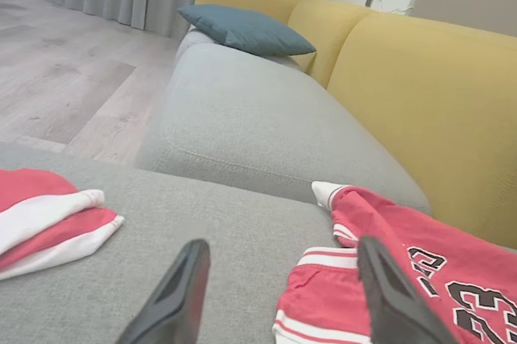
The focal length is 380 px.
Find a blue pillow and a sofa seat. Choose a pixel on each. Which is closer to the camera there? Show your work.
Blue pillow: pixel (245, 30), depth: about 156.1 cm
Sofa seat: pixel (255, 132), depth: about 67.6 cm
Comparison: 67.6 < 156.1
Closer: sofa seat
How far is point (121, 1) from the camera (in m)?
3.178
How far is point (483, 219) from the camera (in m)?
0.700
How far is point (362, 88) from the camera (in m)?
1.267
